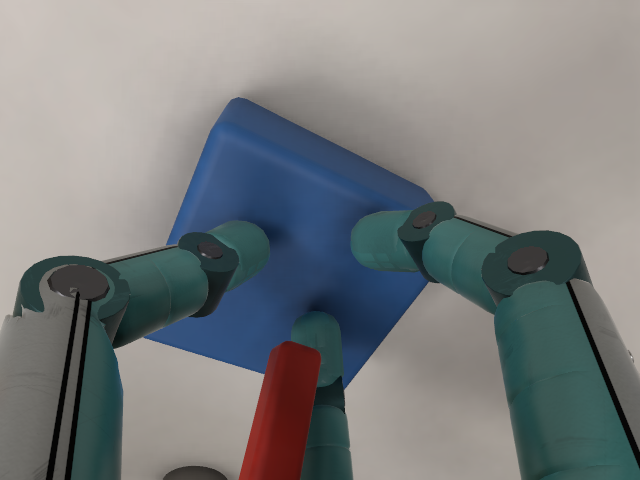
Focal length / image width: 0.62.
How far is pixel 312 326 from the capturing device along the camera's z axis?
14.4 cm

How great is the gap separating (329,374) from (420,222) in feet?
0.211

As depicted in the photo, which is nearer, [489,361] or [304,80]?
[304,80]

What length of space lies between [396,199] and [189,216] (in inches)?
2.91

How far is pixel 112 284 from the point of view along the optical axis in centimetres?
8.0

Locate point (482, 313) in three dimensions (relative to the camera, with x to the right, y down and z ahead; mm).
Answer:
(96, 43, 236)

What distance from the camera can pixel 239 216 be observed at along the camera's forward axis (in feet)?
0.457

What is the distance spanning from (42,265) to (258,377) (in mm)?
194

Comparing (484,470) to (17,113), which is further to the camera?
(484,470)

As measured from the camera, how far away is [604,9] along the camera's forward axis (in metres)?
0.159

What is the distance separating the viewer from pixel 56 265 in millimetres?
77

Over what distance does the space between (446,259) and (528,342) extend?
34mm

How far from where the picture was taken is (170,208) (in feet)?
0.624

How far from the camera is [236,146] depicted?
12.7 cm

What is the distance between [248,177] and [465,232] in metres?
0.071

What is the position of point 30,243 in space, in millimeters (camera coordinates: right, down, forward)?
(-140, 2, 195)

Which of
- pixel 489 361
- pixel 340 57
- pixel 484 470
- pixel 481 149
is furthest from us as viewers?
pixel 484 470

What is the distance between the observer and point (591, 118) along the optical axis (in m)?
0.181

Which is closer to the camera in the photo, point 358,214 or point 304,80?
point 358,214

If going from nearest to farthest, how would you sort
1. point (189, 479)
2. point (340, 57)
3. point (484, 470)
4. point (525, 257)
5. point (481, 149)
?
point (525, 257), point (340, 57), point (481, 149), point (189, 479), point (484, 470)

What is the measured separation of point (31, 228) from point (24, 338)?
0.157 meters

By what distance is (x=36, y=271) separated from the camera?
74 mm

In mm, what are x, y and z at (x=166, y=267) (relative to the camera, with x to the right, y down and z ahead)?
(-35, 6, 92)
